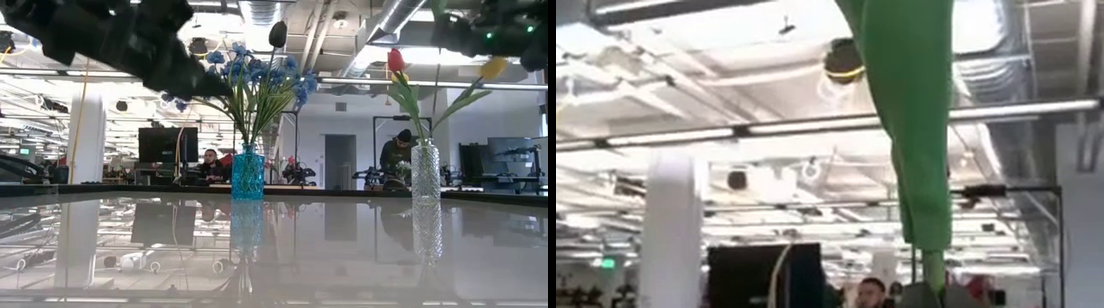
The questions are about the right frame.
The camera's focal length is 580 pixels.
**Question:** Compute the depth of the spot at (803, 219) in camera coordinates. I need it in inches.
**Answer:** Estimated at 195.0 in.

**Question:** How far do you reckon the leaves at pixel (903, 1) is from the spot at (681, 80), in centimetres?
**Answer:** Estimated: 433.3 cm.

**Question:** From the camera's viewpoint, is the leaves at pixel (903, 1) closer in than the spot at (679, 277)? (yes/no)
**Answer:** yes

